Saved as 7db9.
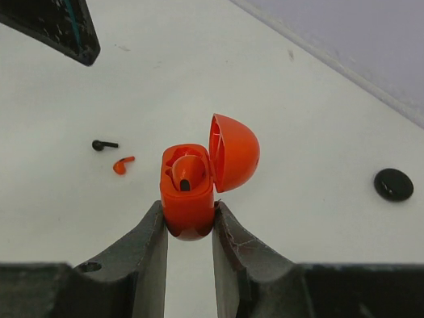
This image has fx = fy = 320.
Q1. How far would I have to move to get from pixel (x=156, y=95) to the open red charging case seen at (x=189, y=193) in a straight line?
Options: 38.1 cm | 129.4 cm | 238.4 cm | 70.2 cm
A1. 38.1 cm

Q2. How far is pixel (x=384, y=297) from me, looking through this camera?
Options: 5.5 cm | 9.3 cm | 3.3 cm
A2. 3.3 cm

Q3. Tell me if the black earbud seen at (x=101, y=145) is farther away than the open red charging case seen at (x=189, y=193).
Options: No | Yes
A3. Yes

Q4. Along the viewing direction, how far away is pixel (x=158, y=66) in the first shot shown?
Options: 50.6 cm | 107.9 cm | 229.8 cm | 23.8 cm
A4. 50.6 cm

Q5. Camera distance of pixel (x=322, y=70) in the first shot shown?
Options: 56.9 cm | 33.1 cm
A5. 56.9 cm

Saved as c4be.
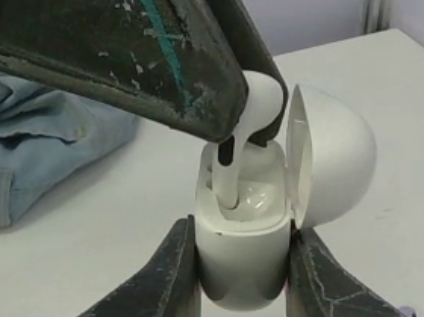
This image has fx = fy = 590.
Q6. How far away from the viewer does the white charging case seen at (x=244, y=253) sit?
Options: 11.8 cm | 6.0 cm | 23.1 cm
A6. 11.8 cm

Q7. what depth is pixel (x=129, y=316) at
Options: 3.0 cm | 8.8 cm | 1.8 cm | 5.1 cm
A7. 8.8 cm

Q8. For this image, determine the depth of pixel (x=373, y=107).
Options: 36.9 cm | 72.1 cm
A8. 72.1 cm

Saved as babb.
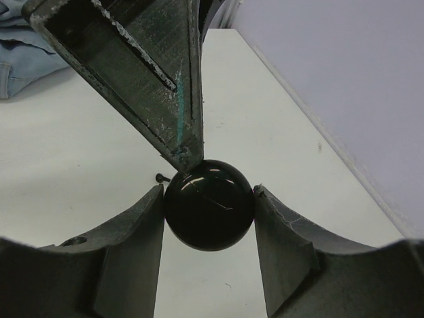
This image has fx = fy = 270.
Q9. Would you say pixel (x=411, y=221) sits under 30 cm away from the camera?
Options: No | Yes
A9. No

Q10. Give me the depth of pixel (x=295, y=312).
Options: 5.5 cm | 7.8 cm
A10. 7.8 cm

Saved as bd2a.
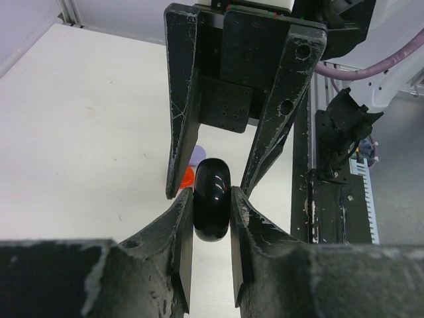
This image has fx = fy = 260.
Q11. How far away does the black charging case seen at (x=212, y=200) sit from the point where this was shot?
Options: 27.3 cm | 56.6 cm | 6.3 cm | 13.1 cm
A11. 13.1 cm

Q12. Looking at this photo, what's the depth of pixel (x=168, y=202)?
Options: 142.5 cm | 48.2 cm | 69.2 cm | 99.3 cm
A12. 48.2 cm

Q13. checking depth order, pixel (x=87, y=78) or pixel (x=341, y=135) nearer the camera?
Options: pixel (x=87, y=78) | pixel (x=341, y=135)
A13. pixel (x=341, y=135)

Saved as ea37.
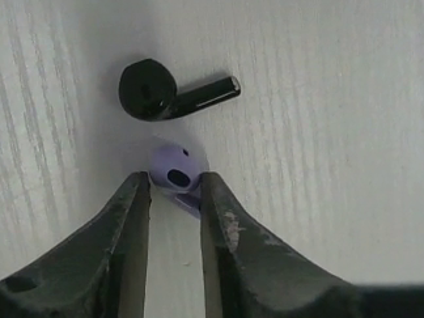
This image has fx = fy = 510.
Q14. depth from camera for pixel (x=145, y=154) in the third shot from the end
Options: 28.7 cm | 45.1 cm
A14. 45.1 cm

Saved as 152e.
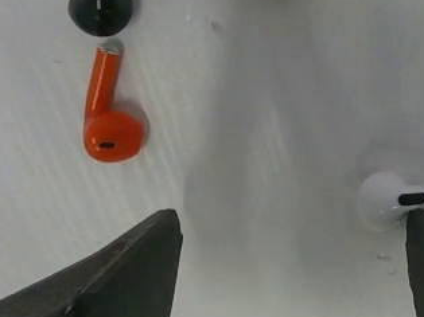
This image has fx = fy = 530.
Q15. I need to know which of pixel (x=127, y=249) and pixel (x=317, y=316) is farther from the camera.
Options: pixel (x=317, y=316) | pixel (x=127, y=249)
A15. pixel (x=317, y=316)

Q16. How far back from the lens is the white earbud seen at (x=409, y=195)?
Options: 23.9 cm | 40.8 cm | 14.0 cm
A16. 14.0 cm

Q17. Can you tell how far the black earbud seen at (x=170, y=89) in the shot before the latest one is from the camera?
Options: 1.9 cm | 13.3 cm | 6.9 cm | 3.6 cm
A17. 13.3 cm

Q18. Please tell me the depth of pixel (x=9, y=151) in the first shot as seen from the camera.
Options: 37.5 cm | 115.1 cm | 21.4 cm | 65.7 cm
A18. 37.5 cm

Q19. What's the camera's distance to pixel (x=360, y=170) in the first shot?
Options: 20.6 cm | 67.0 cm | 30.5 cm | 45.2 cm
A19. 45.2 cm

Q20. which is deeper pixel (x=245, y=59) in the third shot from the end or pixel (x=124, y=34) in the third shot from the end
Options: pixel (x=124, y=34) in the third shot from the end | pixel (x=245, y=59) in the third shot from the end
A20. pixel (x=124, y=34) in the third shot from the end

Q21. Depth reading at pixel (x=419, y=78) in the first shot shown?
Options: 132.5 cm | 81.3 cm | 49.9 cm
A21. 49.9 cm

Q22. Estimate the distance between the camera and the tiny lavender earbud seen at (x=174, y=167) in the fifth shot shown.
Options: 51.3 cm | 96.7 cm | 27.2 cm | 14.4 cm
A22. 14.4 cm

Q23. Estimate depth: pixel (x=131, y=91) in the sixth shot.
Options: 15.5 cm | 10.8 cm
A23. 15.5 cm

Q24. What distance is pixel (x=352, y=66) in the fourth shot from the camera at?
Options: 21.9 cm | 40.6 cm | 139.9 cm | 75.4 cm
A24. 75.4 cm

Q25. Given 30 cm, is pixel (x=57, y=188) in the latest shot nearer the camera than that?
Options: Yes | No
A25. Yes

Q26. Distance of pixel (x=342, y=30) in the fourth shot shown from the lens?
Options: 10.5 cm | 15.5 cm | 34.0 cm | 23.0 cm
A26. 23.0 cm

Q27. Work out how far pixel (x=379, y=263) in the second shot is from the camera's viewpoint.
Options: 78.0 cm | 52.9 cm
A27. 52.9 cm

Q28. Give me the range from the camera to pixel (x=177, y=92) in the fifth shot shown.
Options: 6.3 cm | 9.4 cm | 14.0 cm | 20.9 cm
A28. 14.0 cm

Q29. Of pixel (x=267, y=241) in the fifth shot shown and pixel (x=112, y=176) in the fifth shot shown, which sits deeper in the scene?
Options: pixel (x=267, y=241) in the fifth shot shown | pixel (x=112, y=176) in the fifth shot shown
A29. pixel (x=112, y=176) in the fifth shot shown

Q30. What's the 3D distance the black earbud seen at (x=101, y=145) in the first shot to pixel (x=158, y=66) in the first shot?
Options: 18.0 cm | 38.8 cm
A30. 18.0 cm

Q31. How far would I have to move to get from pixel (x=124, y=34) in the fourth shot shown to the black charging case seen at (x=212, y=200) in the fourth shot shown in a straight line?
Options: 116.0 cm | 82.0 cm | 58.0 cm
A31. 82.0 cm

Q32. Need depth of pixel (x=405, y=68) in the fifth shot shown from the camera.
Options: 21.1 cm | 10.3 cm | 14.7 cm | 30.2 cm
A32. 14.7 cm

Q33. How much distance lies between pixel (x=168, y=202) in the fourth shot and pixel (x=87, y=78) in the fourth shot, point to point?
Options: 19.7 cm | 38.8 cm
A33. 38.8 cm

